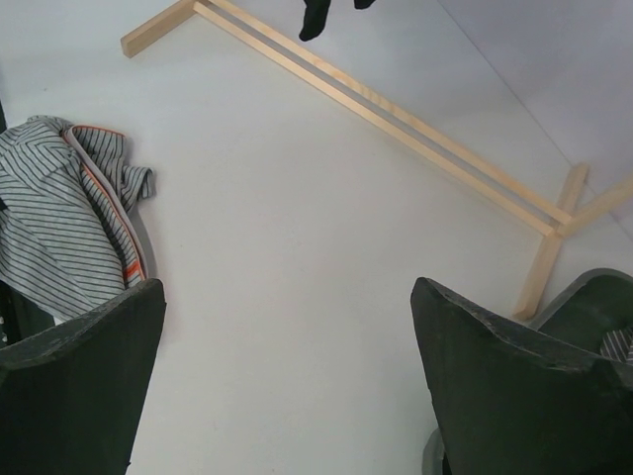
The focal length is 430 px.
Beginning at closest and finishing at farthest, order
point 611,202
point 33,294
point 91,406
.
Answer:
point 91,406, point 33,294, point 611,202

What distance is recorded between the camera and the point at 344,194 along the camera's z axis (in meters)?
0.523

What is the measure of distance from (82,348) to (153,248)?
0.372 m

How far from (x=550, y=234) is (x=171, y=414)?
1.610 ft

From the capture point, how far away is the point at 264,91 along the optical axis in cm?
57.3

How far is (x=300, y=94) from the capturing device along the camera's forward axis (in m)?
0.584

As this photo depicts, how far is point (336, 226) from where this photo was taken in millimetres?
499

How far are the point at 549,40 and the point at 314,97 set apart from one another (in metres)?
0.349

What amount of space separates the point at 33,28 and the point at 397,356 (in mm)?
612

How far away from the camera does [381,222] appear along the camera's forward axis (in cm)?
51.6

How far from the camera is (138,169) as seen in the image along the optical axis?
455 mm

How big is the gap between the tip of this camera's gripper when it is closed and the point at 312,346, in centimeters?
29.4

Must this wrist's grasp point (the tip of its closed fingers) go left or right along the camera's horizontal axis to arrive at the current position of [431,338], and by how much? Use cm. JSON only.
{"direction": "right", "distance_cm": 4.4}

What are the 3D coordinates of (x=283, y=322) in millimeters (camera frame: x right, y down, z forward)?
(-34, 86, 433)

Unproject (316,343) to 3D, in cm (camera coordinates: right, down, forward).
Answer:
(0.0, 10.7, 43.1)

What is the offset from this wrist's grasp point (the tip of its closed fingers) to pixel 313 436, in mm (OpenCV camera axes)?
(6, 166, 241)

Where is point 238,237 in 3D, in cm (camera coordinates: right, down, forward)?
(-8.6, -0.1, 46.5)

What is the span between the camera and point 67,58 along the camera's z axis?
52.5 cm

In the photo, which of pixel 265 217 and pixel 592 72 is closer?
pixel 265 217

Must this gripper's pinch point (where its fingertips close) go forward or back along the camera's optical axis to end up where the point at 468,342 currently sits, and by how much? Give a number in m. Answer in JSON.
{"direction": "back", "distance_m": 0.045}

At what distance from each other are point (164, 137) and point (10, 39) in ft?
0.813

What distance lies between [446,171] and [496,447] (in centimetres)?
52.0

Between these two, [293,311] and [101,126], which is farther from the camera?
[101,126]

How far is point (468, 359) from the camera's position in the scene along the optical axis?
4.11 inches

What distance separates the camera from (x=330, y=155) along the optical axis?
0.545 meters

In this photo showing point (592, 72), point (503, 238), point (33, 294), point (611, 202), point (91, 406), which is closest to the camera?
point (91, 406)

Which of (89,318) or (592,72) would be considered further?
(592,72)
